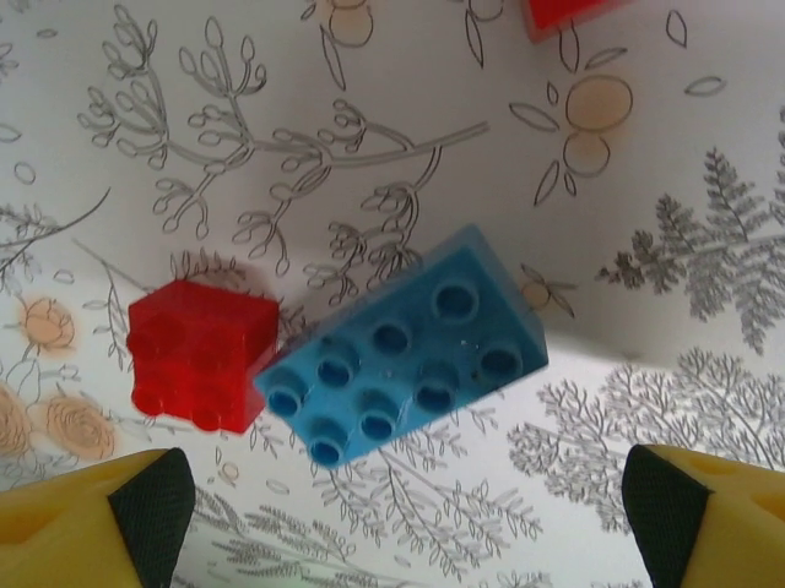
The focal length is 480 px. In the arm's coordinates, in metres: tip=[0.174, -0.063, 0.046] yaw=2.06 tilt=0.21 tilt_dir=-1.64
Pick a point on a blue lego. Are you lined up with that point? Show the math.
Blue lego: pixel (405, 368)
Going straight down, the gripper lands at: (418, 420)
Gap right in the image ≈ -0.002 m
Gap up in the image ≈ 0.013 m
Image right, in the arm's axes = (cos(yaw), sin(yaw)) = (cos(2.06), sin(2.06)) = (-0.470, 0.883)
Image up, in the arm's axes = (-sin(yaw), cos(yaw)) = (-0.883, -0.470)
Move = gap right × image right + gap up × image up = -0.002 × (-0.470, 0.883) + 0.013 × (-0.883, -0.470) = (-0.011, -0.008) m
Goal = tip + move = (0.174, -0.063) + (-0.011, -0.008) = (0.163, -0.071) m
Distance to move = √((-0.011)² + (-0.008)²) = 0.014 m
Lined up (within 0.02 m)? 0.014 < 0.02, so yes
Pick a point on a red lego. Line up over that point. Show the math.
Red lego: pixel (202, 355)
Going straight down, the gripper lands at: (418, 420)
Gap right in the image ≈ -0.053 m
Gap up in the image ≈ 0.011 m
Image right, in the arm's axes = (cos(yaw), sin(yaw)) = (cos(2.06), sin(2.06)) = (-0.470, 0.883)
Image up, in the arm's axes = (-sin(yaw), cos(yaw)) = (-0.883, -0.470)
Move = gap right × image right + gap up × image up = -0.053 × (-0.470, 0.883) + 0.011 × (-0.883, -0.470) = (0.015, -0.052) m
Goal = tip + move = (0.174, -0.063) + (0.015, -0.052) = (0.189, -0.115) m
Distance to move = √(0.015² + (-0.052)²) = 0.054 m
Lined up to begin with (within 0.02 m)? 0.054 ≥ 0.02, so no
